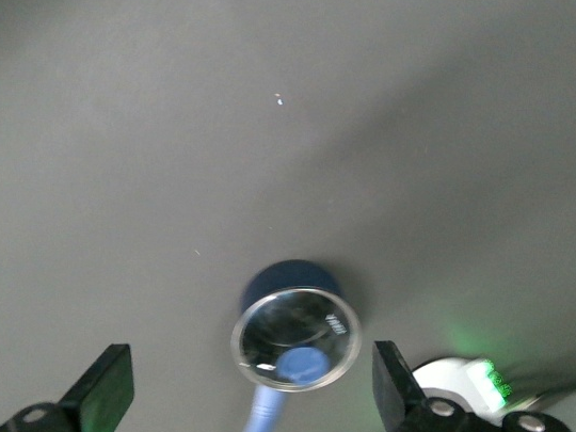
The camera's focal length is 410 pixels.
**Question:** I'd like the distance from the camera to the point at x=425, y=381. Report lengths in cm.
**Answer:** 68.9 centimetres

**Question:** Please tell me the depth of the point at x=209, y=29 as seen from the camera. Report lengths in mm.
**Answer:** 482 millimetres

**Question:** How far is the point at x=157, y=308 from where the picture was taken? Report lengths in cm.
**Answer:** 61.7 centimetres

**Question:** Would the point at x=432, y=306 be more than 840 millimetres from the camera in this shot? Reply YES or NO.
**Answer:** NO

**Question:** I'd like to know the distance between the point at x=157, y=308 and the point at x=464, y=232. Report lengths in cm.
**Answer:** 47.4 centimetres

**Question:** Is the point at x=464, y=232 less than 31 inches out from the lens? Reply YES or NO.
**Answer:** YES

